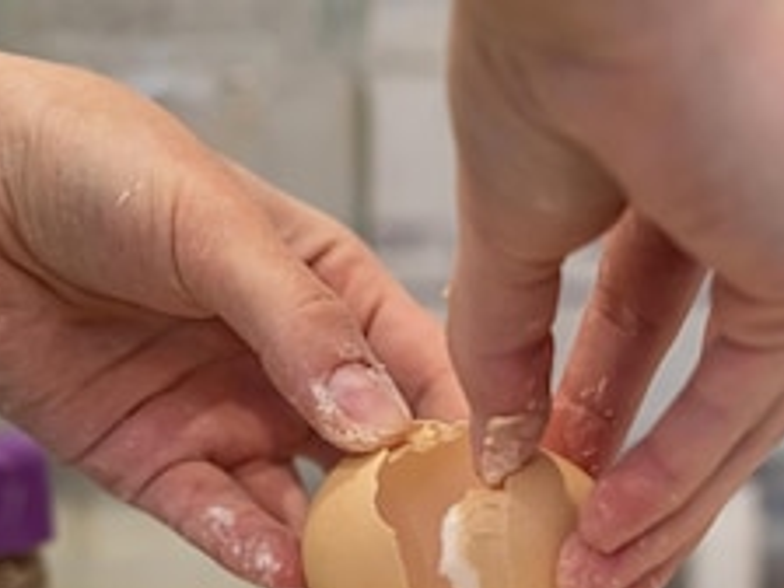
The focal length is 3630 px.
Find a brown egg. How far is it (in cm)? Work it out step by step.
Position in the image: (442, 547)
Opposite edges: (302, 540), (558, 554)
Span in the image = √((558 − 302)² + (554 − 540)²) = 256 px
True span ≈ 5.5 cm
Depth = focal length × true span / span in the image = 3630 × 5.5 / 256 = 78.0 cm
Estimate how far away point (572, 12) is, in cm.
62.5
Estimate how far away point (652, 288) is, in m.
0.735
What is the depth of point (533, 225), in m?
0.677
